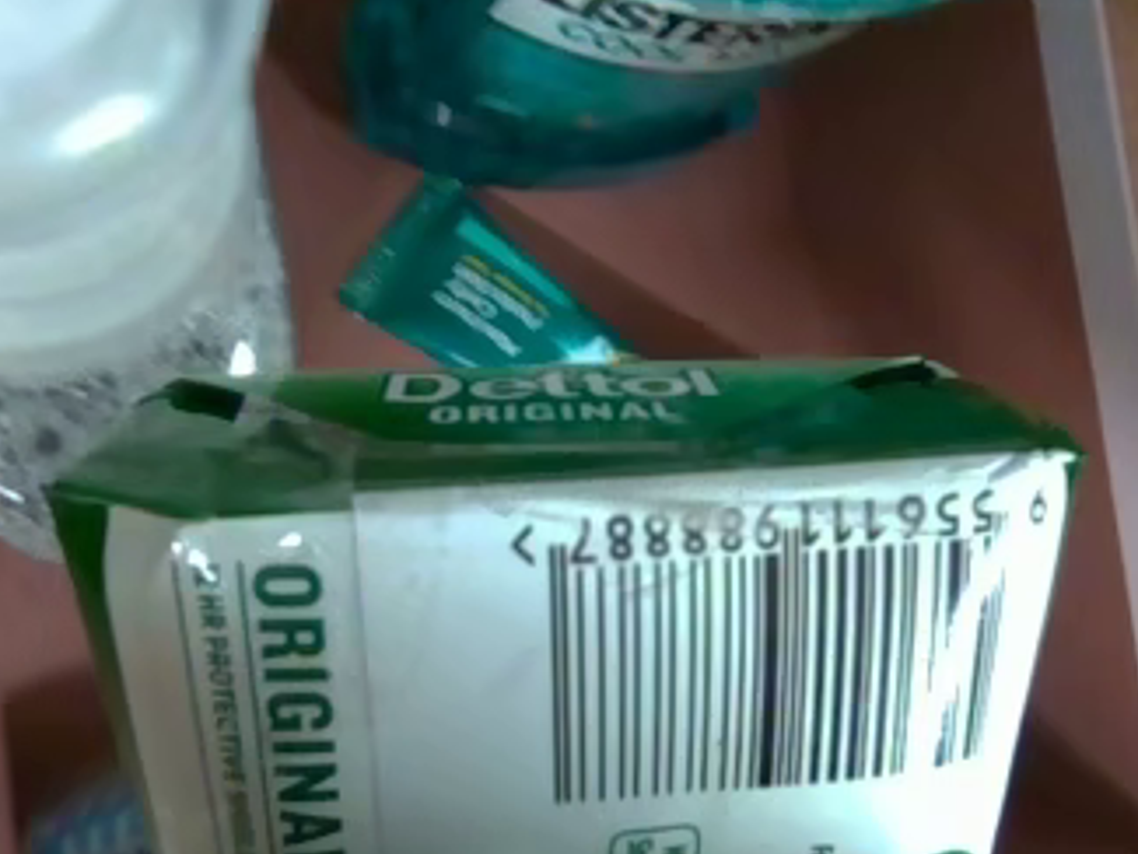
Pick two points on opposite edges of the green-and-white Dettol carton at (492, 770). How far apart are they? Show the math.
Actual size ≈ 4.9 cm
Edges: (140, 773), (1005, 767)
Size in pixels = √((1005 − 140)² + (773 − 767)²) = 865 px
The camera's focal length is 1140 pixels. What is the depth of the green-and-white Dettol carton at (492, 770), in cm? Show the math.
Depth = focal length × actual size ÷ size in pixels = 1140 × 4.9 ÷ 865 = 6.5 cm
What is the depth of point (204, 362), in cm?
12.0
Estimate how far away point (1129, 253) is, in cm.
18.3
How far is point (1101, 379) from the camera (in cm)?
19.4
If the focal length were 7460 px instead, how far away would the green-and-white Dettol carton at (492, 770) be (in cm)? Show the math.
Depth = focal length × actual size ÷ size in pixels = 7460 × 4.9 ÷ 865 = 42.3 cm
